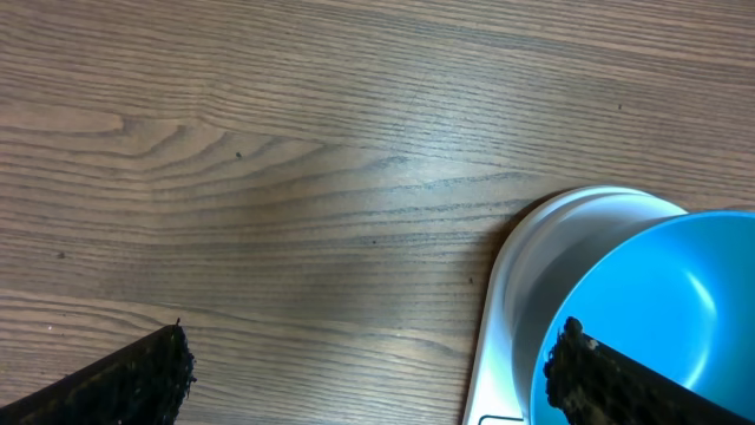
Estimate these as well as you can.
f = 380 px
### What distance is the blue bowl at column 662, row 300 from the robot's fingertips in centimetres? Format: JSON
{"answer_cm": 21.5}

